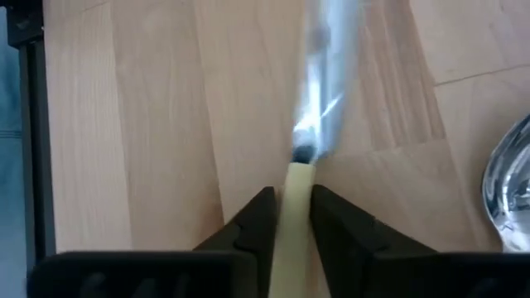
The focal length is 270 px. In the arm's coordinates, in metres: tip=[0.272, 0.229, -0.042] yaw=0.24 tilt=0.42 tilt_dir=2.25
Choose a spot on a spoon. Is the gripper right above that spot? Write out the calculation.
Spoon: at (507, 174)
Where the gripper would land: (293, 195)
Offset right in the picture ≈ 0.066 m
Offset up in the picture ≈ 0.011 m
Picture right, in the arm's axes = (cos(yaw), sin(yaw)) = (cos(0.24), sin(0.24)) = (0.971, 0.238)
Picture up, in the arm's axes = (-sin(yaw), cos(yaw)) = (-0.238, 0.971)
Move = offset right × picture right + offset up × picture up = 0.066 × (0.971, 0.238) + 0.011 × (-0.238, 0.971) = (0.061, 0.026) m
New position = tip + move = (0.272, 0.229) + (0.061, 0.026) = (0.333, 0.255) m
Distance to move = √(0.061² + 0.026²) = 0.066 m
Lined up (within 0.02 m)? 0.066 ≥ 0.02, so no
